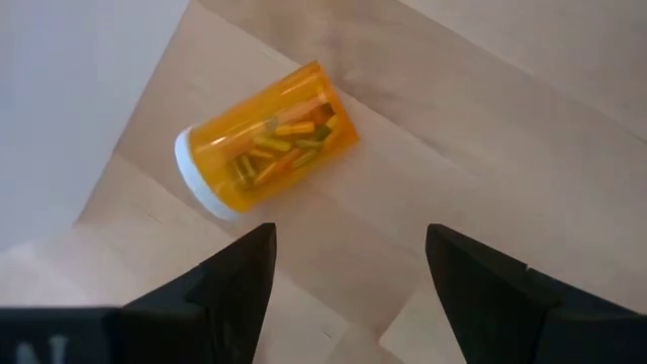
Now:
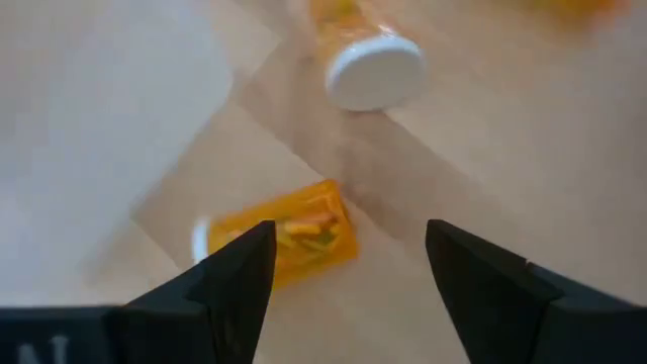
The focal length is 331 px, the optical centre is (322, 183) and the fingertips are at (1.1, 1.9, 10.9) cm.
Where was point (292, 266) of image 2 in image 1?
[287, 170]
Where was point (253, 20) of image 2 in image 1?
out of view
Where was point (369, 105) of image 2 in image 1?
out of view
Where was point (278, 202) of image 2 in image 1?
[260, 99]
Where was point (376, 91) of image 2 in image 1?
out of view
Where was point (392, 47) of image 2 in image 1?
out of view
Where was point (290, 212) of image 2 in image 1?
[278, 110]
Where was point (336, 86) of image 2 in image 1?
out of view
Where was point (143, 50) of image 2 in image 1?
out of view
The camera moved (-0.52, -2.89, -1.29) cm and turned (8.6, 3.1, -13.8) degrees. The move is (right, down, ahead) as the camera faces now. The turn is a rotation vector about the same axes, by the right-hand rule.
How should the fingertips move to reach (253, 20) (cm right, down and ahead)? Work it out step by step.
In image 1: out of view, so can't triangulate
Depth ≈ 19.5 cm
Right of the camera = (x - centre x) × depth / focal length = (253 - 322) × 19.5 / 331 = -4.1 cm
Down from the camera = (y - centre y) × depth / focal length = (20 - 183) × 19.5 / 331 = -9.6 cm
Offset = (right, down, depth) - fingertips = (-4.1, -9.6, 19.5) - (1.1, 1.9, 10.9) = (-5.2, -11.5, 8.6) cm
If I closed now, would that point be between the fingertips? no
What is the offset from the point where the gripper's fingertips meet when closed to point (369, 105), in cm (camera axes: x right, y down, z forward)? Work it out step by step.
In image 1: out of view, so can't triangulate
Depth ≈ 16.8 cm
Right of the camera = (x - centre x) × depth / focal length = (369 - 322) × 16.8 / 331 = 2.4 cm
Down from the camera = (y - centre y) × depth / focal length = (105 - 183) × 16.8 / 331 = -4.0 cm
Offset = (right, down, depth) - fingertips = (2.4, -4.0, 16.8) - (1.1, 1.9, 10.9) = (1.3, -5.9, 5.9) cm
If I closed now, would that point be between the fingertips? no
